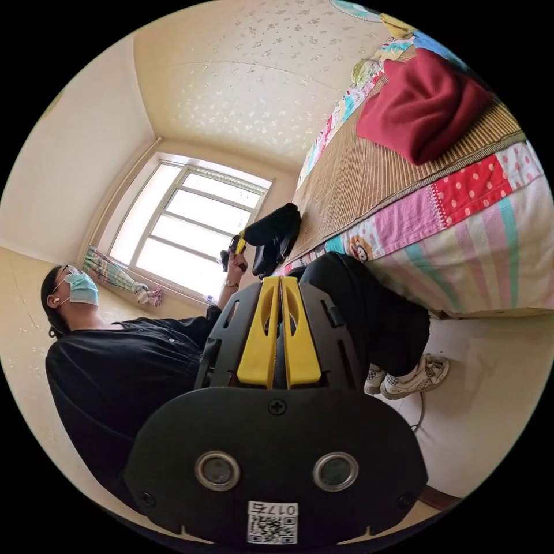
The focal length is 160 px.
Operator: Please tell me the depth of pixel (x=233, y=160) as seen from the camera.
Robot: 1.824 m from the camera.
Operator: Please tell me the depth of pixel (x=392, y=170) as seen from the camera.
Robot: 0.204 m from the camera.
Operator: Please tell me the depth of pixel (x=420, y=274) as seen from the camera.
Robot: 0.220 m from the camera.
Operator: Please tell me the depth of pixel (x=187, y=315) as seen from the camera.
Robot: 1.595 m from the camera.
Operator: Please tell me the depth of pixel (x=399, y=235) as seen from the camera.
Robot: 0.200 m from the camera.
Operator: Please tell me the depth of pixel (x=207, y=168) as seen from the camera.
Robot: 1.914 m from the camera.
